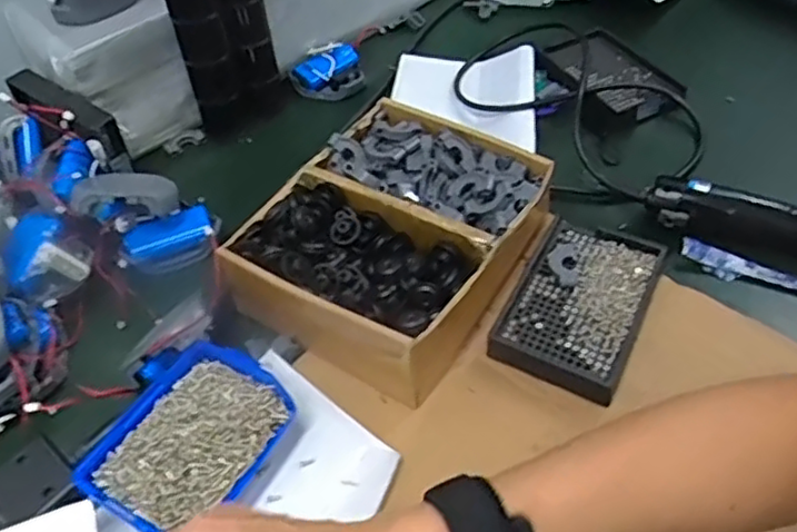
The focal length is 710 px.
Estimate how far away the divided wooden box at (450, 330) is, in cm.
54.7
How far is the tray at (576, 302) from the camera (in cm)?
52.6
